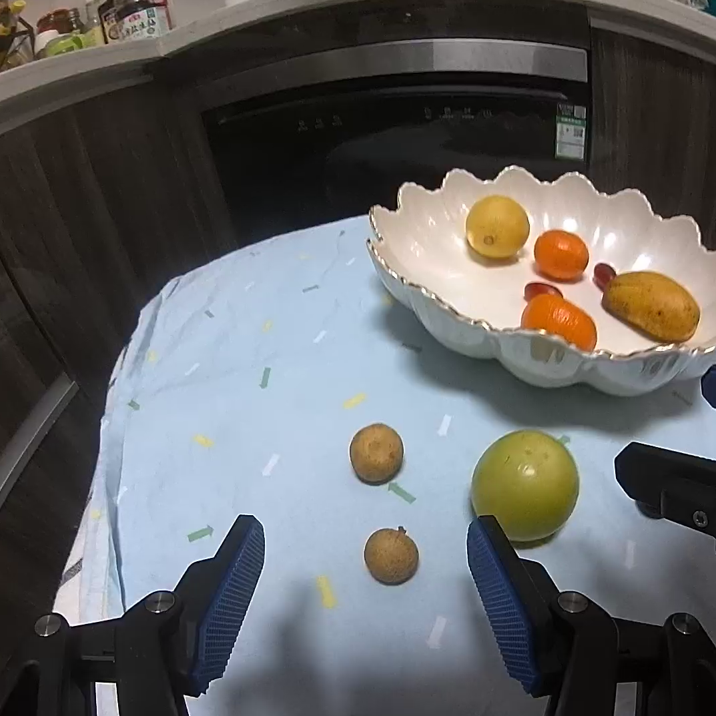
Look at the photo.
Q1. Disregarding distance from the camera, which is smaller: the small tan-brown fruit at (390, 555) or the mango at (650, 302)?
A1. The small tan-brown fruit.

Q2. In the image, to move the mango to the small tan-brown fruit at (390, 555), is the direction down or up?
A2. Down.

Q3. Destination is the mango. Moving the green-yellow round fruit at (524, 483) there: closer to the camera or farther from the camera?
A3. Farther.

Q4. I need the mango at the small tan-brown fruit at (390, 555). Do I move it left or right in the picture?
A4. Left.

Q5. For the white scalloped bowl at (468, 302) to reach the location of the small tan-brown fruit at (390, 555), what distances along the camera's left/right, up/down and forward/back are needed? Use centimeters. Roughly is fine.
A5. Left by 6 centimeters / down by 14 centimeters / back by 13 centimeters.

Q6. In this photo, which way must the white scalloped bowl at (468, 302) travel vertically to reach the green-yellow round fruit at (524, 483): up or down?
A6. Down.

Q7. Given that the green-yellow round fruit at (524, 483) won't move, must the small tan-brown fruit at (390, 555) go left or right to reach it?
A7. Right.

